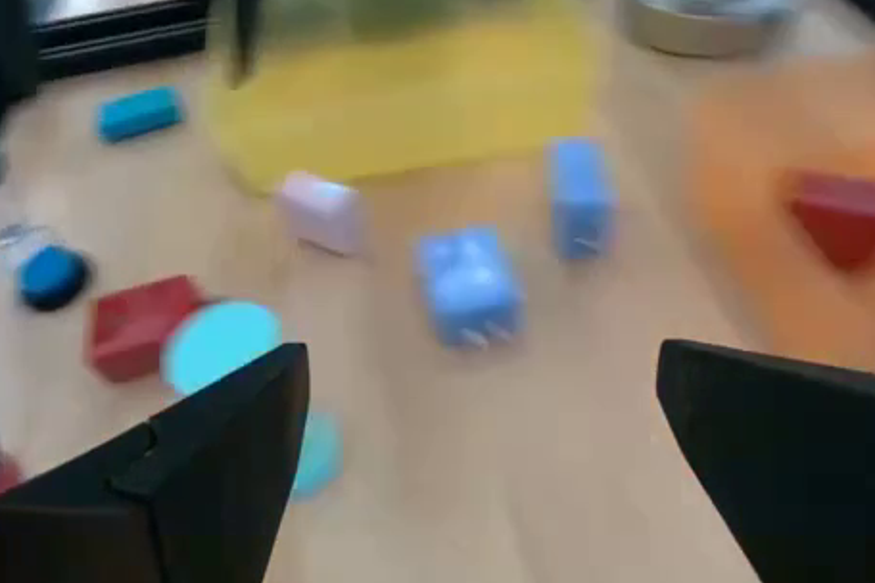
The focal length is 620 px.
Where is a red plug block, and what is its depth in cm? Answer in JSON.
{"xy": [139, 313], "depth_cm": 34.3}
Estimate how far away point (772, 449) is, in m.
0.077
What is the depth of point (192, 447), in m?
0.067
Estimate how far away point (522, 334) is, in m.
0.341
